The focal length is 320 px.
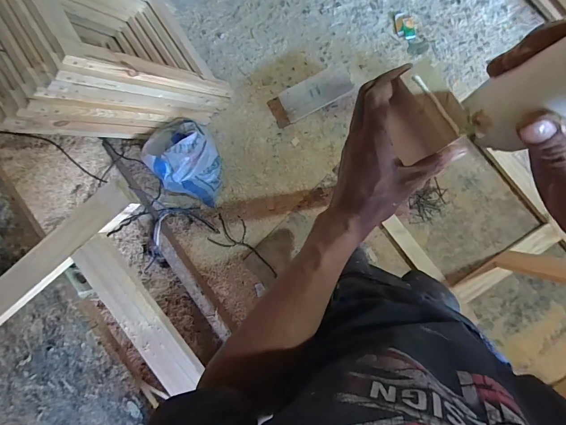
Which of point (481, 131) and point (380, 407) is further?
point (481, 131)

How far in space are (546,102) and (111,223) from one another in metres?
0.655

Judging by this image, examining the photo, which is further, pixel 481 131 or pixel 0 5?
pixel 0 5

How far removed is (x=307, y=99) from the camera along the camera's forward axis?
4.285ft

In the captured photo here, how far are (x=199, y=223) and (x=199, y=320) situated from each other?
0.412 meters

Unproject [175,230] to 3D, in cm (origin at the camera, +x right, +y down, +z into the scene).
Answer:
(-47.3, 8.0, 141.9)

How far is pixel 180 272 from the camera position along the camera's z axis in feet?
3.998

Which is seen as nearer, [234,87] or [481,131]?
[481,131]

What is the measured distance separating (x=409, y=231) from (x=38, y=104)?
1296mm

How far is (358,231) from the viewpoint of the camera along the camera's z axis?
0.330m

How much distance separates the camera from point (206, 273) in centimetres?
140.6

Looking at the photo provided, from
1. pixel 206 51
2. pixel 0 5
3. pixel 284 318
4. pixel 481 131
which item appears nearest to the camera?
pixel 481 131

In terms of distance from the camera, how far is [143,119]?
1125 millimetres

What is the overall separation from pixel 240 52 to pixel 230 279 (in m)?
0.999

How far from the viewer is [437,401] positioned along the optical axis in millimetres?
208

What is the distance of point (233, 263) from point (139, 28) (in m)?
1.056

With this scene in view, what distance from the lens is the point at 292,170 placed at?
1.398 m

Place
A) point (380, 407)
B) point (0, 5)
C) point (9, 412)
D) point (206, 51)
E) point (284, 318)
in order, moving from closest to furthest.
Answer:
point (380, 407), point (284, 318), point (9, 412), point (0, 5), point (206, 51)

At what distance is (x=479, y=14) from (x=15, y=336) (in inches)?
71.79

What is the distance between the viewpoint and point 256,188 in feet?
4.695

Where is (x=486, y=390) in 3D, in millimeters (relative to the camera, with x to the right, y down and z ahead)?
(150, 131, 236)

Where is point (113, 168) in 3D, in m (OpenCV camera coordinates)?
(-0.668, -0.174, 1.272)

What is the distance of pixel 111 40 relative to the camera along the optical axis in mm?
1330
